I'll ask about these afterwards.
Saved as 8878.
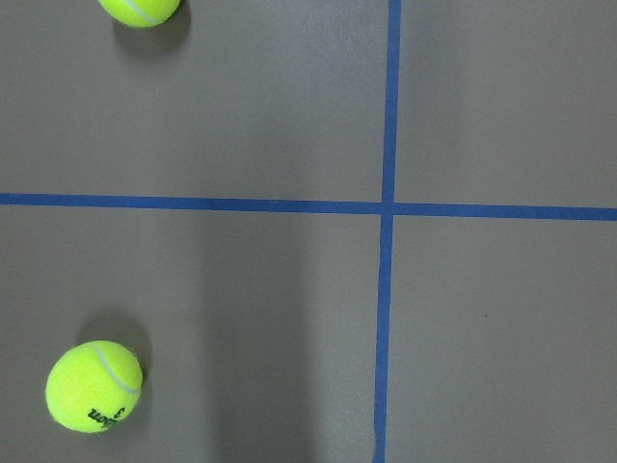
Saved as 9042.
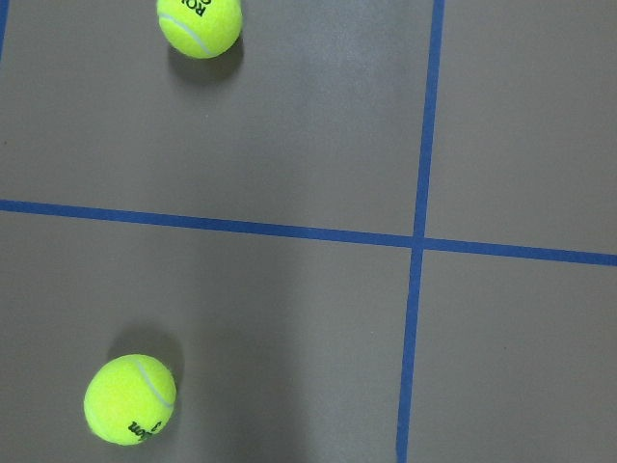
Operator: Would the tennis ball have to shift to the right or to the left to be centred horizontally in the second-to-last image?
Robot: right
